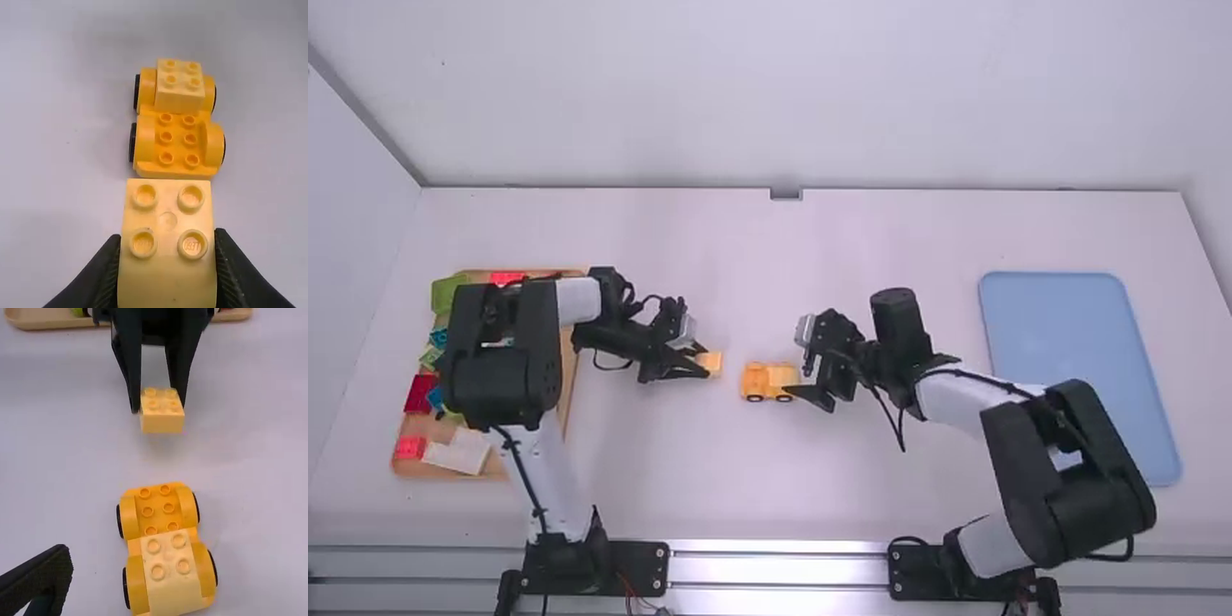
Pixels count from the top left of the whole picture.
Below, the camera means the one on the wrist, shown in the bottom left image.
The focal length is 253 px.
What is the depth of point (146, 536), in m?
0.161
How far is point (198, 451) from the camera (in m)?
0.254
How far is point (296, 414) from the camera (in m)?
0.295
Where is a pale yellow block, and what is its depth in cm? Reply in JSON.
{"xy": [163, 425], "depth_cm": 19.1}
